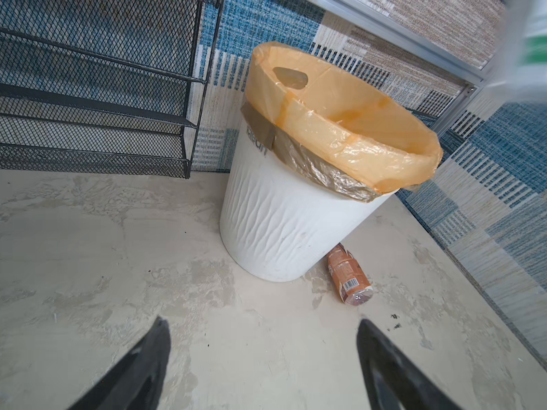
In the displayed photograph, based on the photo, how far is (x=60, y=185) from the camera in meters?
0.390

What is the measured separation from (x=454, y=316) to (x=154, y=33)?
81.5cm

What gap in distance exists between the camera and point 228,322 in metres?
0.357

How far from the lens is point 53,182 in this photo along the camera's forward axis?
15.24 inches

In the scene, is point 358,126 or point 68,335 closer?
point 68,335

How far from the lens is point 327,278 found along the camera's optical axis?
0.486 meters

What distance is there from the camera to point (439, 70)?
61.8 cm

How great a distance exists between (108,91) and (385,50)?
57.5 centimetres

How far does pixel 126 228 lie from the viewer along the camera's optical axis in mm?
387

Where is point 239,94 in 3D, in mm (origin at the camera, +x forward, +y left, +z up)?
(478, 73, 220)

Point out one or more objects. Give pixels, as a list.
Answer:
- orange bag [338, 117]

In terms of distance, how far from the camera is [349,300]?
43.4 cm

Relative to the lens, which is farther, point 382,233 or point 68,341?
point 382,233

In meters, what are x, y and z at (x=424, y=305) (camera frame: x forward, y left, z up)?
(0.548, -0.342, -0.215)

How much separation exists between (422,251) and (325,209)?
1.831 ft

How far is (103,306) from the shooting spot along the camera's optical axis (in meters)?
0.306

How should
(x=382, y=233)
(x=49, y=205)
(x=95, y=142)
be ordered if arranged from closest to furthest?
(x=49, y=205) → (x=95, y=142) → (x=382, y=233)

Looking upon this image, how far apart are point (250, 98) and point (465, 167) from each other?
2.519 ft
